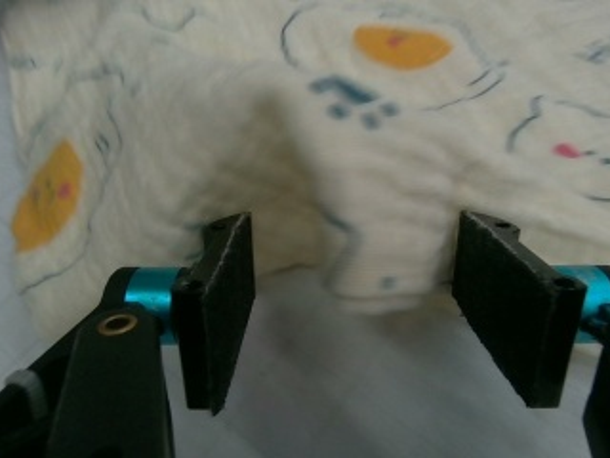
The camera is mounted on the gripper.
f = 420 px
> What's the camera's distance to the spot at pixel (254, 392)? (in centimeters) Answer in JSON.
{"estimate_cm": 11}
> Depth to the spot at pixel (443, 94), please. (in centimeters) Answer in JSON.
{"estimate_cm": 16}
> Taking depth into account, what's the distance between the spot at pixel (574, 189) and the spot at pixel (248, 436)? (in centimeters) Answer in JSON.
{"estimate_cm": 11}
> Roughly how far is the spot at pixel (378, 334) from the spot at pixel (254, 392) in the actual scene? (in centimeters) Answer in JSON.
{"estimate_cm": 4}
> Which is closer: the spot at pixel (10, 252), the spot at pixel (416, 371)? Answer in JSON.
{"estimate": "spot at pixel (416, 371)"}
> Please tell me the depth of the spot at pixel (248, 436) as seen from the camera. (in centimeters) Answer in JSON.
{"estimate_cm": 10}
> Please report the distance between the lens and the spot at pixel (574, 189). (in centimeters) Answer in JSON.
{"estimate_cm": 12}
